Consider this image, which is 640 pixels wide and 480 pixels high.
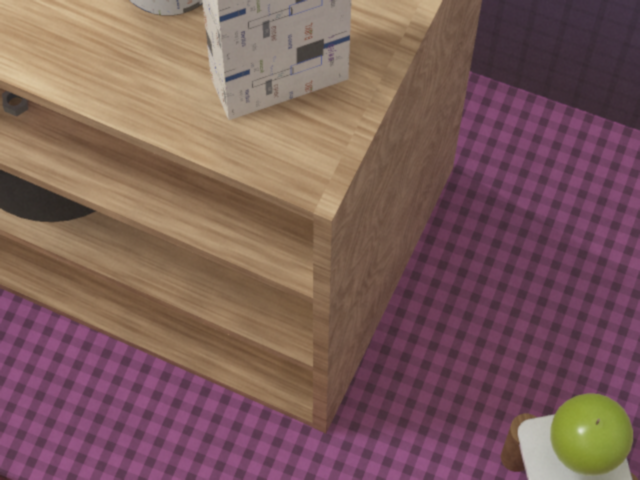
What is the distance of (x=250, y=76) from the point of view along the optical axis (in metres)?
1.188

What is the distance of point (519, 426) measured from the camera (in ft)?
5.159

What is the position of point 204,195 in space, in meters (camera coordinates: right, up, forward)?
(-0.091, 0.035, 1.389)

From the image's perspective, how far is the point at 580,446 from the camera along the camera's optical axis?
59.19 inches

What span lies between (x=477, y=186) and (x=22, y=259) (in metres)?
0.453

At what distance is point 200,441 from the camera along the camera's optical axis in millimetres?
1658

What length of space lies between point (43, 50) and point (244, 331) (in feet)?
1.184

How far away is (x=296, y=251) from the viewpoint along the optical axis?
1.370m

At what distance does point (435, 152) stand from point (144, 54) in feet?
1.335

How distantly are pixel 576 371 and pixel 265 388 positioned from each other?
0.297 metres

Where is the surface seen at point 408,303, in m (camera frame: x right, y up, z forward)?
(0.086, -0.061, 1.713)

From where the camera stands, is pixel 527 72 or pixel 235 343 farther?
pixel 527 72

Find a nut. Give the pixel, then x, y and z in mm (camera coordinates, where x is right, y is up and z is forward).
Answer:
(16,108), at (-241, 104, 1406)

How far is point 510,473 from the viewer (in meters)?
1.648

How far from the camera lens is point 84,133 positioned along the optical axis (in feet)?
4.623

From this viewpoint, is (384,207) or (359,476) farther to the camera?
(359,476)

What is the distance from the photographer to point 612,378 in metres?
1.684

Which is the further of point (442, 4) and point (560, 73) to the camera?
point (560, 73)
